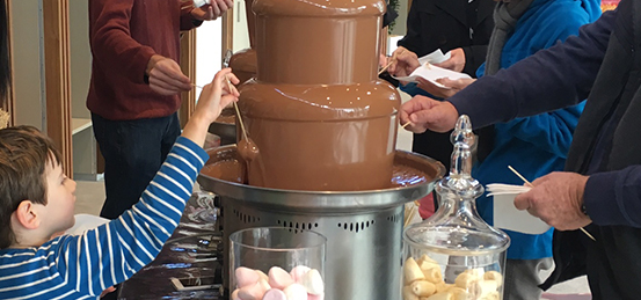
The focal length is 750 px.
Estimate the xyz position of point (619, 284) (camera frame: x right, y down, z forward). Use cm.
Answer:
(49, 22, 132)

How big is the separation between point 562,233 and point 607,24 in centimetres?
48

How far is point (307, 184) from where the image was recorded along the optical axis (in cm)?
120

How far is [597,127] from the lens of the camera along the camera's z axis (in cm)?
141

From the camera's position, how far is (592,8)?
6.53 feet

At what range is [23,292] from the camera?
110 cm

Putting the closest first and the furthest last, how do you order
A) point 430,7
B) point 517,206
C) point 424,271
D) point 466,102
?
1. point 424,271
2. point 517,206
3. point 466,102
4. point 430,7

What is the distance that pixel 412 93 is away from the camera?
320 centimetres

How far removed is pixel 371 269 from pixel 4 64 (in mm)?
965

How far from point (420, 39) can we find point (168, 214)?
2009 millimetres

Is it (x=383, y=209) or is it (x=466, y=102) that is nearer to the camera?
(x=383, y=209)

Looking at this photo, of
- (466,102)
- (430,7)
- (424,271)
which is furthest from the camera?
(430,7)

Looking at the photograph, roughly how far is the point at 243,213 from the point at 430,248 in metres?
0.32

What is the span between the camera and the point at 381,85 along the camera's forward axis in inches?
49.7

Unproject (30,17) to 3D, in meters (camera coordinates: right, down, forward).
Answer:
(-1.53, -0.70, 3.81)

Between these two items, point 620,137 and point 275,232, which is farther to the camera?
point 620,137

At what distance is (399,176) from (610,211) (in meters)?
0.35

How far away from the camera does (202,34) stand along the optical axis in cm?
566

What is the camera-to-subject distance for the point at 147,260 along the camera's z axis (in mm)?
1158

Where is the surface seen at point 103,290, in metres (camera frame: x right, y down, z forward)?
(-0.34, 0.22, 1.16)

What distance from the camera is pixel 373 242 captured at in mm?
1211

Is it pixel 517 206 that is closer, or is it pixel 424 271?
pixel 424 271

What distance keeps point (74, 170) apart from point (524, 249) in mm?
3761
